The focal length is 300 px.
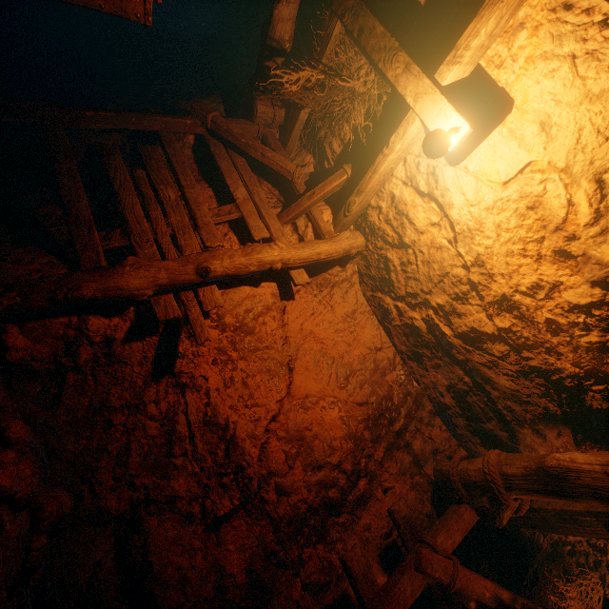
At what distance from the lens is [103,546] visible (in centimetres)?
254

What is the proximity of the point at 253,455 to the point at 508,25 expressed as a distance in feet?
16.0

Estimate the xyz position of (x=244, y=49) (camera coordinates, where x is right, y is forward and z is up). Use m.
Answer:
(-1.26, 6.34, 5.32)

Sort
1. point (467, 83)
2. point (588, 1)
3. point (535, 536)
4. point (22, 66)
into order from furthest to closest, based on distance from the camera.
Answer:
point (22, 66) → point (535, 536) → point (467, 83) → point (588, 1)

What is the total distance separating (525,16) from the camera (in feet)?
8.91

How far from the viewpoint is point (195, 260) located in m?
3.40

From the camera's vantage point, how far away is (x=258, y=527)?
9.87ft

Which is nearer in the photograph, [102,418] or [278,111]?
[102,418]

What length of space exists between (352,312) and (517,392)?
2402 millimetres

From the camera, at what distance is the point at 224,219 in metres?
4.29

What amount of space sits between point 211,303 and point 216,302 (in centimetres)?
6

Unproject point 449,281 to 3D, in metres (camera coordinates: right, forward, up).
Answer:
(1.81, 3.79, 0.29)

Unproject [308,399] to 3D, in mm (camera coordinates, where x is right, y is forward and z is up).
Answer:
(55, 3896, -1212)

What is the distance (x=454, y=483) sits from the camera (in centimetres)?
347

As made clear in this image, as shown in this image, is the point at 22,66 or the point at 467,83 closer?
the point at 467,83

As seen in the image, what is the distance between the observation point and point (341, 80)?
13.5 ft

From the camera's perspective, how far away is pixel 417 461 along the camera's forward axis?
413 centimetres

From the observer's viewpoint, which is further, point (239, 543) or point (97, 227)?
point (97, 227)

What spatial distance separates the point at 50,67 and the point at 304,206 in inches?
189

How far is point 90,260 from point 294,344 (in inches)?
102

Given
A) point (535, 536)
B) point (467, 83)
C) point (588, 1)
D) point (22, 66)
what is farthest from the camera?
point (22, 66)

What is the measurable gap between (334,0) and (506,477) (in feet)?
18.7

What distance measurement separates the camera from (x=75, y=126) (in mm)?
3898
